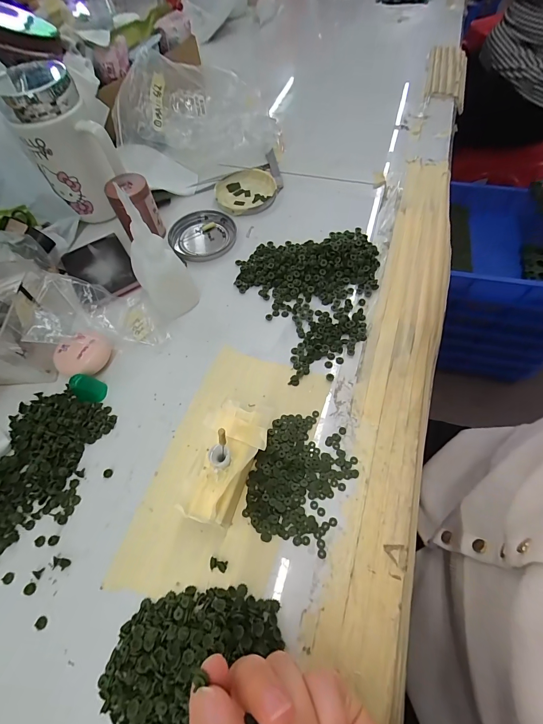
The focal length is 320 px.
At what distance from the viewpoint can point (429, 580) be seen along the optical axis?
303 millimetres

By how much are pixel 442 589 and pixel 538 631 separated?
0.450 feet

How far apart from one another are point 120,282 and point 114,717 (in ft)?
1.13

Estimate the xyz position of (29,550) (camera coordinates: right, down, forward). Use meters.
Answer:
(-0.177, 0.138, 0.236)

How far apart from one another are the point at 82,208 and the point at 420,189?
1.370ft

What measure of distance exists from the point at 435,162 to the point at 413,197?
99 millimetres

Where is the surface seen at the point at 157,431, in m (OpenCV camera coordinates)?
(-0.097, 0.059, 0.275)

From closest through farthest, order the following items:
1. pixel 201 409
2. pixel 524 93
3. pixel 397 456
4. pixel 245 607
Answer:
pixel 245 607 < pixel 397 456 < pixel 201 409 < pixel 524 93

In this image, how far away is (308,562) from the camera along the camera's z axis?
0.734ft

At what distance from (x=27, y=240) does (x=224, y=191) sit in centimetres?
23.5

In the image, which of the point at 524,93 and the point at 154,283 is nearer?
the point at 154,283

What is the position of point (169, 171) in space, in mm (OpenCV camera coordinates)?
(-143, -266, 451)

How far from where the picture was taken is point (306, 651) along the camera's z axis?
0.656 feet

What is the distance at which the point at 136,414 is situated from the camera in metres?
0.28

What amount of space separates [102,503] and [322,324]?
24.3 centimetres

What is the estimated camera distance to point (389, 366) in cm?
28.7

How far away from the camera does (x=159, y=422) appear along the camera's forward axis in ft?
0.92

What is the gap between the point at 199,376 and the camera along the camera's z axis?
0.30 metres

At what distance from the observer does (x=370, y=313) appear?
1.054 ft

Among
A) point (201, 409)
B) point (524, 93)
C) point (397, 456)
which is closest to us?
point (397, 456)

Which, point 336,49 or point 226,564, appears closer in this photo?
point 226,564

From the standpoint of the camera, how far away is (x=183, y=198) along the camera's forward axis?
1.421ft

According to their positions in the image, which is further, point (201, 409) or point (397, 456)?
point (201, 409)
